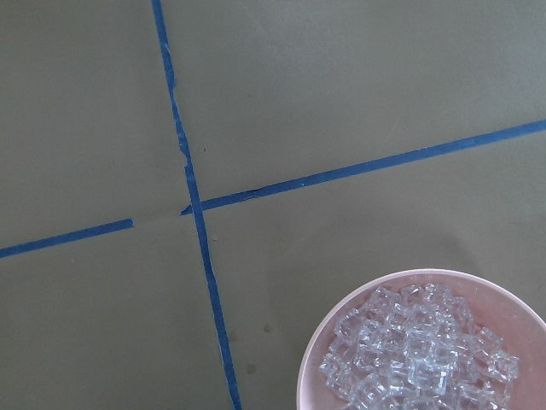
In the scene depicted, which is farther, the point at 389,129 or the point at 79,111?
the point at 79,111

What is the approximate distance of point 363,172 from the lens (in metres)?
0.402

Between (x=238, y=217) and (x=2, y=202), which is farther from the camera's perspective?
(x=2, y=202)

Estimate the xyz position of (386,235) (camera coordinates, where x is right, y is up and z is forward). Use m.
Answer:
(0.113, -0.032, 0.396)

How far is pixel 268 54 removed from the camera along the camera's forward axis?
41.8 cm

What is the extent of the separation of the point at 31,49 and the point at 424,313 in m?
0.502

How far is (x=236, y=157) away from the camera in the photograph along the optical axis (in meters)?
0.417

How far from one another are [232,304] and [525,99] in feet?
1.175

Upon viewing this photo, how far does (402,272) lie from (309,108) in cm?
19.9

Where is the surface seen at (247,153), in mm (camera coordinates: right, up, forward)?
(-28, 53, 416)

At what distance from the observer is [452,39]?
1.303 feet

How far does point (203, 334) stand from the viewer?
1.353ft

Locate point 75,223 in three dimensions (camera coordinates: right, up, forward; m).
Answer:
(-0.218, -0.022, 0.433)

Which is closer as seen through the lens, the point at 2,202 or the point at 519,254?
the point at 519,254

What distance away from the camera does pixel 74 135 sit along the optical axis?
17.24 inches

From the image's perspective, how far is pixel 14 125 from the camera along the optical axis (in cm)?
44.7

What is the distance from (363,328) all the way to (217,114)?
25.8 centimetres

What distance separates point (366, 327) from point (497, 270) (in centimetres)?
14.7

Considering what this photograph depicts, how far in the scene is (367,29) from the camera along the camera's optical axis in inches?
16.02

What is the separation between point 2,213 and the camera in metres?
0.443
